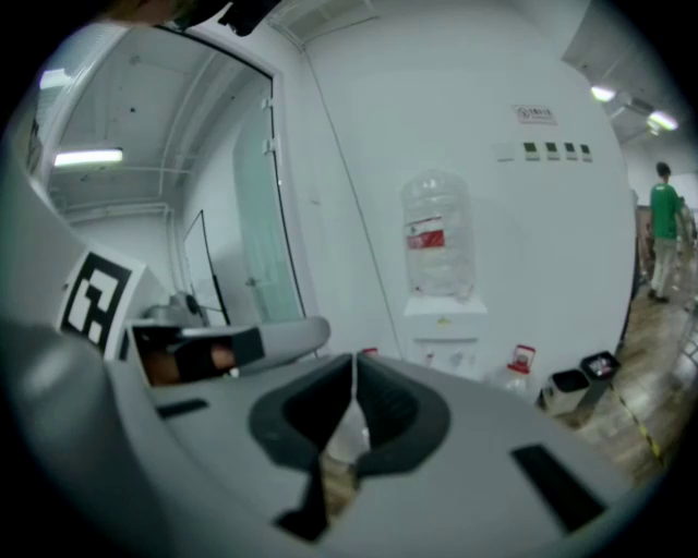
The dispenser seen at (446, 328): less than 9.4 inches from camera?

No

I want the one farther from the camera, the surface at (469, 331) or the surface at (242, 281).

The surface at (242, 281)

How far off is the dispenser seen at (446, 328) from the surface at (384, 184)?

27.2 inches

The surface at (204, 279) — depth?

48.5 inches

